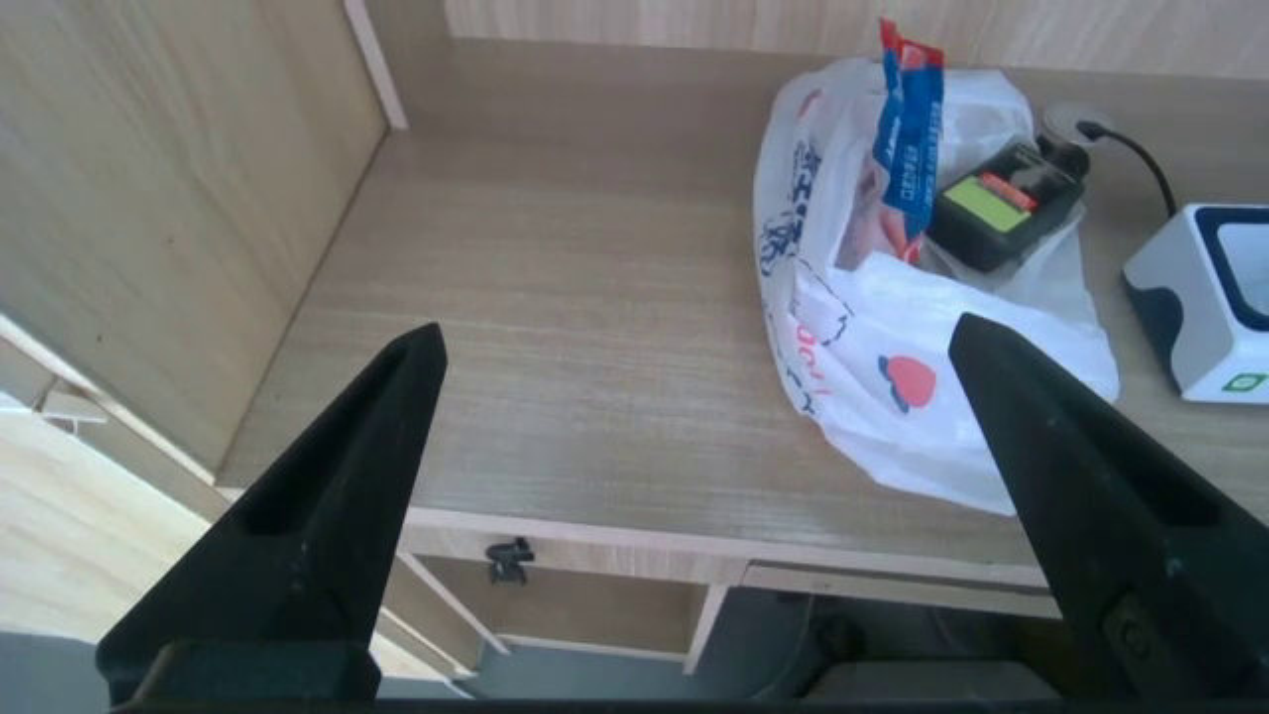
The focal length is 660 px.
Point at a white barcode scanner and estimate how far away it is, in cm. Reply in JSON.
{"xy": [1212, 298], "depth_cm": 37.4}
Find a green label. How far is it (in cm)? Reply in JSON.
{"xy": [1002, 209], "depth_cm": 43.8}
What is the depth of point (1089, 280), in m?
0.450
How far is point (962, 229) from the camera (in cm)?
44.0
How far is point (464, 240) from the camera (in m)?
0.469
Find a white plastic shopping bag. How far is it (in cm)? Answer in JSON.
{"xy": [895, 367], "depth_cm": 30.7}
